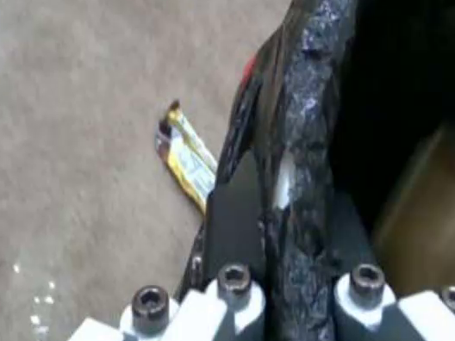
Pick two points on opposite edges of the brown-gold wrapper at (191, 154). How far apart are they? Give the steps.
Actual size ≈ 6.1 cm
Opposite edges: (168, 169), (205, 146)
Apparent size = sqrt((205 - 168)^2 + (169 - 146)^2) = 44 px
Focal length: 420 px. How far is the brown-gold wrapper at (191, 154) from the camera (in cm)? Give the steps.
Distance = focal length * actual size / apparent size = 420 * 6.1 / 44 = 58.2 cm
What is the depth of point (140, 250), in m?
0.477
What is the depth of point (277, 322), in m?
0.094
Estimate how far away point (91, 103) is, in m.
0.575
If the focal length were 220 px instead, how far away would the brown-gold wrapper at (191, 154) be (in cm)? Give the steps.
Distance = focal length * actual size / apparent size = 220 * 6.1 / 44 = 30.5 cm
